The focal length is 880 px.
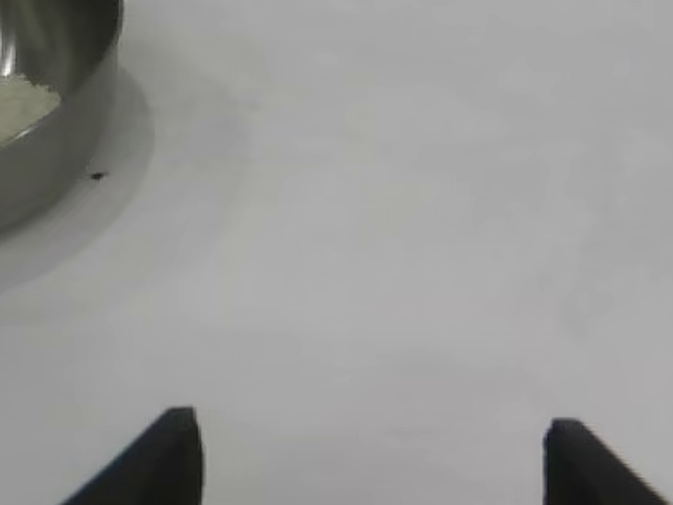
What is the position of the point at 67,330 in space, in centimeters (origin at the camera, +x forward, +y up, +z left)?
(37.8, -3.2, 11.2)

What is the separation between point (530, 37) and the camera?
0.495 metres

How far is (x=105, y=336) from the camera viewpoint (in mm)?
376

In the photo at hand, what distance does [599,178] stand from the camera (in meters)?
0.428

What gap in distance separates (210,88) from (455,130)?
131 mm

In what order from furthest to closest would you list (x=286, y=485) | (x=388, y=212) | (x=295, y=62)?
1. (x=295, y=62)
2. (x=388, y=212)
3. (x=286, y=485)

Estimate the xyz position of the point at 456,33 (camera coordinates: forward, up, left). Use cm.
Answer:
(49.7, 12.4, -6.8)

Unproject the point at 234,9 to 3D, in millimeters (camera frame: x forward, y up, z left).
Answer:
(511, 140, 58)

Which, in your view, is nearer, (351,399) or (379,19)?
(351,399)

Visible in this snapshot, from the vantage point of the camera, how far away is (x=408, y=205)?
417mm

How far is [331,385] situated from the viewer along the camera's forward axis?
1.182 ft

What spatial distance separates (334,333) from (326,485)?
66 millimetres

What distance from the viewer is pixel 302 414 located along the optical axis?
0.353 meters

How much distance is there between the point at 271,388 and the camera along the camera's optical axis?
1.181ft

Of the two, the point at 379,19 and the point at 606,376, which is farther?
the point at 379,19

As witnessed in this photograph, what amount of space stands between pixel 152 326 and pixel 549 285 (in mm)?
174

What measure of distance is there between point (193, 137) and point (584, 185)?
0.640 ft

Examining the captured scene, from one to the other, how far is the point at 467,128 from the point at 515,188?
0.046 meters

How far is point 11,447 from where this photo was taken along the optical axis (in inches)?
13.67

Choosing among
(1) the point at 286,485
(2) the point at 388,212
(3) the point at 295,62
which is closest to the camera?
(1) the point at 286,485

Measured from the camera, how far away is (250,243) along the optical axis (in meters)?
0.404

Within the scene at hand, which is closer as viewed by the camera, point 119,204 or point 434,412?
point 434,412

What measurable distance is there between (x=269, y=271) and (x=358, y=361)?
6.1 centimetres
